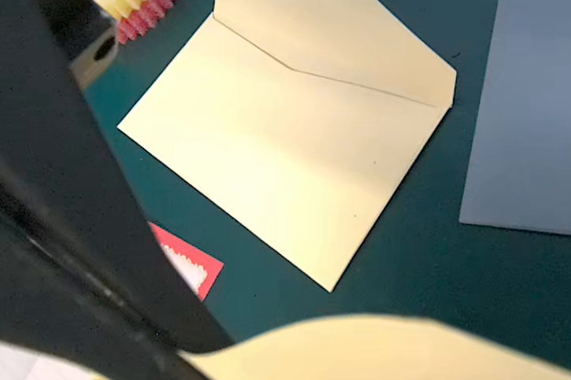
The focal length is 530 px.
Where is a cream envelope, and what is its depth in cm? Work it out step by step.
Position in the image: (299, 101)
Edges: (222, 209), (379, 3)
Apparent size = sqrt((379 - 222)^2 + (209 - 3)^2) = 259 px
Physical size: about 14.6 cm
Depth = focal length * physical size / apparent size = 530 * 14.6 / 259 = 29.9 cm
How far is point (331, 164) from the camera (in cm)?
29.4
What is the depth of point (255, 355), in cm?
9.5
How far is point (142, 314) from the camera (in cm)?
9.0
